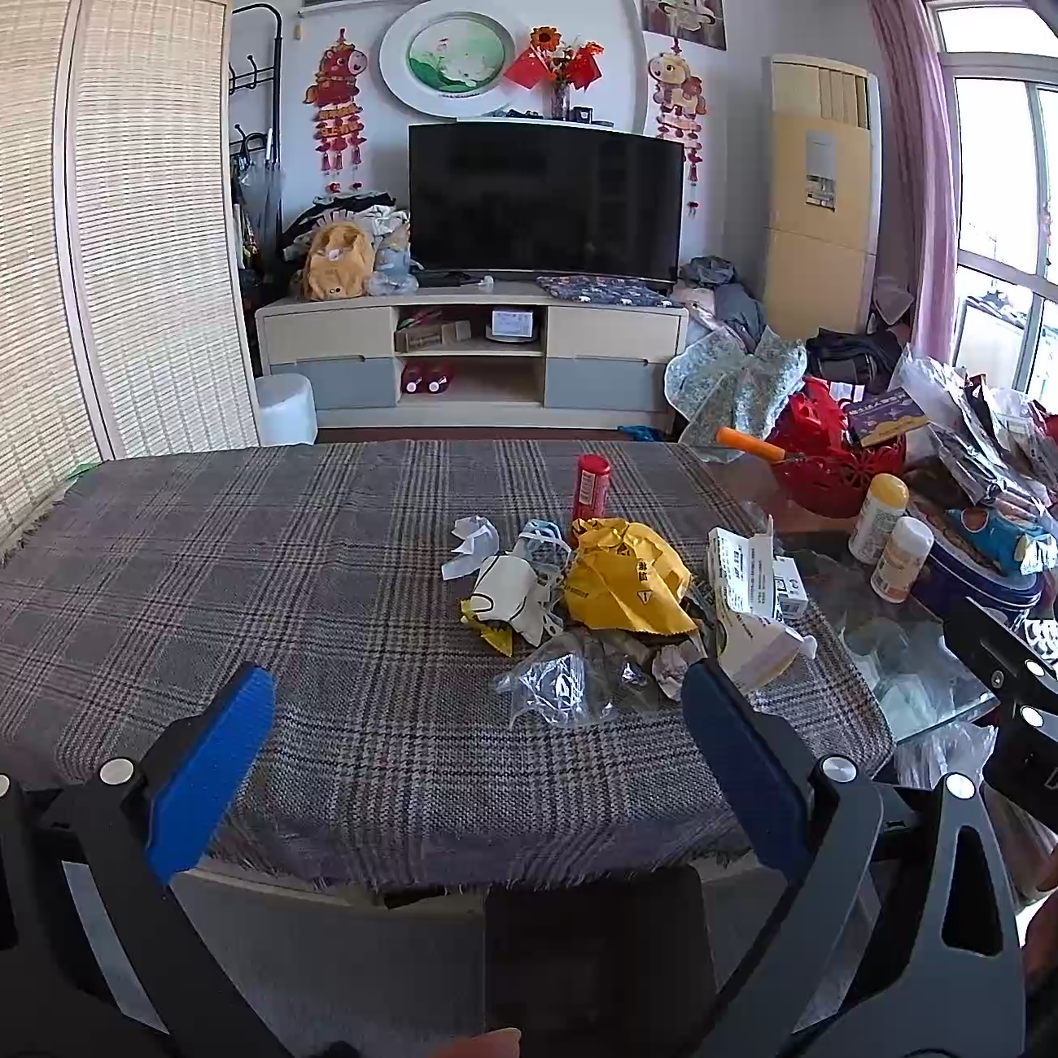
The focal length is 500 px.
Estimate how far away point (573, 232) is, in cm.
169.5
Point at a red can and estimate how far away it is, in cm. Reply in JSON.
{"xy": [590, 483], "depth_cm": 45.0}
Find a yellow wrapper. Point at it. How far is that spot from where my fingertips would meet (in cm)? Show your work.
Where the fingertips would meet: pixel (480, 655), depth ≈ 13.1 cm
Yellow wrapper: pixel (631, 583), depth ≈ 33.2 cm
Ahead = object depth - fingertip depth = 33.2 - 13.1 = 20.1 cm
Right of the fingertips ≈ 10.3 cm
Down from the fingertips ≈ 0.5 cm
Distance = sqrt(ahead^2 + right^2 + down^2) = sqrt(20.1^2 + 10.3^2 + 0.5^2) = 22.6 cm
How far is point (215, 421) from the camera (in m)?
1.121
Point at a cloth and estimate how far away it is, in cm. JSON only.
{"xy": [195, 587], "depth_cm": 43.2}
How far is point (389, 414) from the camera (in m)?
1.715
